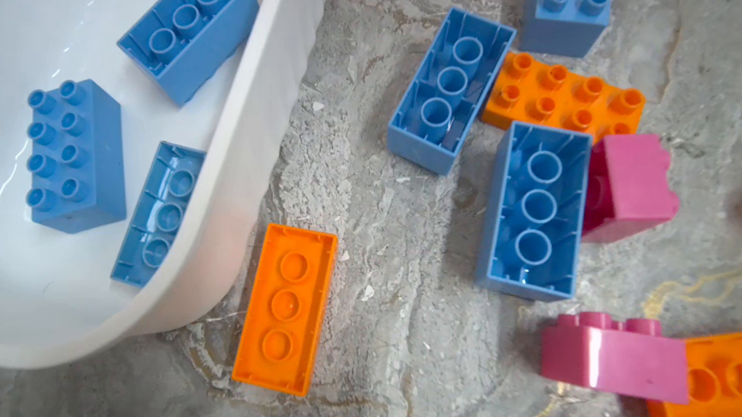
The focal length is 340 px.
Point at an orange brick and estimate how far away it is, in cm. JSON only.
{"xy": [285, 309], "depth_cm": 14.6}
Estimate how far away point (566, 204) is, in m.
0.14
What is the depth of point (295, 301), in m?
0.15
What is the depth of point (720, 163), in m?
0.15
